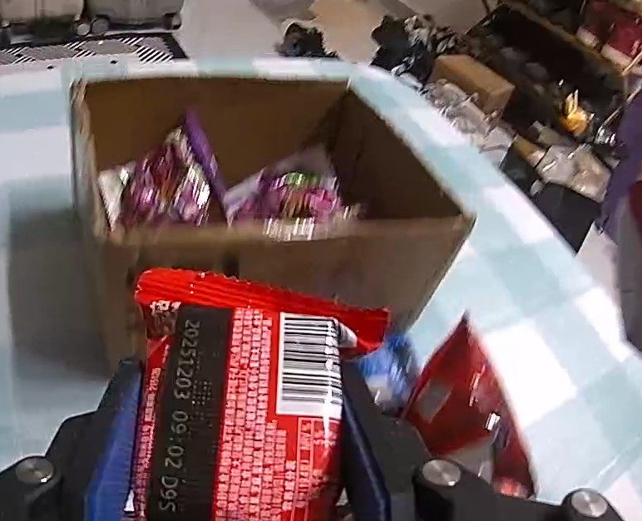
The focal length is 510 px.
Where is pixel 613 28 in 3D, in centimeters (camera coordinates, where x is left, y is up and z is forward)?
(-111.1, 81.8, 151.7)

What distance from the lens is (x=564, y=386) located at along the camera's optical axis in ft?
1.364

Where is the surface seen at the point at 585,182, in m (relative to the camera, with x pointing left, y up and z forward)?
(-0.777, 0.215, 1.332)

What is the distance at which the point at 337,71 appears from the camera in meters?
0.737

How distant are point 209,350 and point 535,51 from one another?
89.43 inches

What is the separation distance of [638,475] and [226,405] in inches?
17.22

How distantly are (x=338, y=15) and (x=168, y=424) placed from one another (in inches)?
115.78

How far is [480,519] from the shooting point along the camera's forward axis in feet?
0.229

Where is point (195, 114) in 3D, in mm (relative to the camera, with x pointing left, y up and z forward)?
(97, 115, 382)

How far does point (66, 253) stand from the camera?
36.3 cm

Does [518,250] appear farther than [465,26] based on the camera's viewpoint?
No

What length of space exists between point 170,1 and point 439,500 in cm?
221.4

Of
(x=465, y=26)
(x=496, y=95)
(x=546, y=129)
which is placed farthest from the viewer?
(x=465, y=26)

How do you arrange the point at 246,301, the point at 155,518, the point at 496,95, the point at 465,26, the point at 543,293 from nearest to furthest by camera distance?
the point at 155,518 < the point at 246,301 < the point at 543,293 < the point at 496,95 < the point at 465,26

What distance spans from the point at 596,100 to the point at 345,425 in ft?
6.766

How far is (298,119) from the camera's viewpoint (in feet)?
1.411

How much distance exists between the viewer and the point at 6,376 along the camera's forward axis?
0.918 feet

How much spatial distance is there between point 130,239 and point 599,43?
195.2 centimetres

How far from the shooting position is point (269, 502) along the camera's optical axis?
3.72 inches

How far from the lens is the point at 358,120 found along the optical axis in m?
0.427

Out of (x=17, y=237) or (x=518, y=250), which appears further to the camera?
(x=518, y=250)

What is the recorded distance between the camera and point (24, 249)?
0.353 meters

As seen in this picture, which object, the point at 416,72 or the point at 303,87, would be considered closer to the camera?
the point at 303,87
